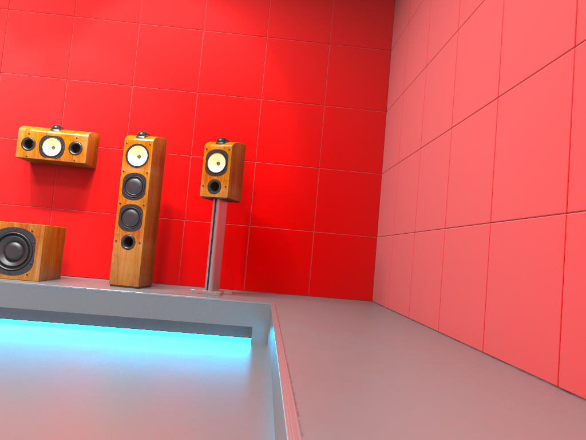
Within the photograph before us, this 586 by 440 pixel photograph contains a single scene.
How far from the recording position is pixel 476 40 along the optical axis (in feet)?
7.50

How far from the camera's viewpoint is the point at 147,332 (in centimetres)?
316

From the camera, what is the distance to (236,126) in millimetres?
3964

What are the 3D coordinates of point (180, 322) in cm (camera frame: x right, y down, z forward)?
(-72, 66, 327)

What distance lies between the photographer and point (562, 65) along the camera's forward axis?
1575 millimetres

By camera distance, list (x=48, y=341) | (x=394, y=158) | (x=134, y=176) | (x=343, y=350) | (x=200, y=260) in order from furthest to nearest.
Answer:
1. (x=200, y=260)
2. (x=394, y=158)
3. (x=134, y=176)
4. (x=48, y=341)
5. (x=343, y=350)

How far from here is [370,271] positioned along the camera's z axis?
3954 mm

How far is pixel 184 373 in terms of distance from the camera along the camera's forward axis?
2239 mm

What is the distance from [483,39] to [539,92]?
63 cm

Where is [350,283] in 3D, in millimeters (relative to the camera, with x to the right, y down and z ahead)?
(446, 491, 3937)

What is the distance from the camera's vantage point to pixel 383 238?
3745 millimetres

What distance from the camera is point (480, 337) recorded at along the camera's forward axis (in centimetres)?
197

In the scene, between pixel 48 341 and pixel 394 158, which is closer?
pixel 48 341

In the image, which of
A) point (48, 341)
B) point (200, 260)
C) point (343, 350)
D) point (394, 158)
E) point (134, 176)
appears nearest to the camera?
point (343, 350)

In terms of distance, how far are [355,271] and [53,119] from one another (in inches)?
102

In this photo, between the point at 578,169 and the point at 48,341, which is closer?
the point at 578,169

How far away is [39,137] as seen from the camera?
364cm

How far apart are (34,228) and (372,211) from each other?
2.40m

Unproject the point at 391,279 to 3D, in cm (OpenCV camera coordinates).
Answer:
(66, 40, 341)

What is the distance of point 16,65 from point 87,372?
2843 mm

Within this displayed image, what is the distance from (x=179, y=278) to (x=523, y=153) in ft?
9.08

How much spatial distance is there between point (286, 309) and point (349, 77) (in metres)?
2.07

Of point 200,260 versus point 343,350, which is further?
point 200,260
